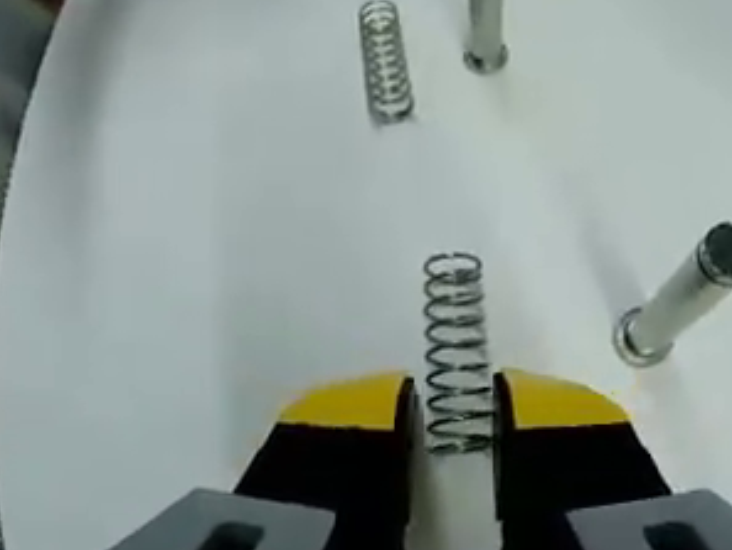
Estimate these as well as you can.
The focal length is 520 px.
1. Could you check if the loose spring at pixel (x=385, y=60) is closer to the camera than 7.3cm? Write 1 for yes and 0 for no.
0
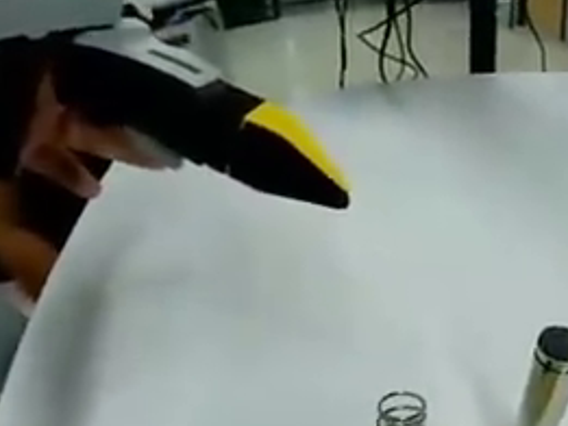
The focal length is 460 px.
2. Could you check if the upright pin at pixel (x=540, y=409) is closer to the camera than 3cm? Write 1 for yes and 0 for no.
0
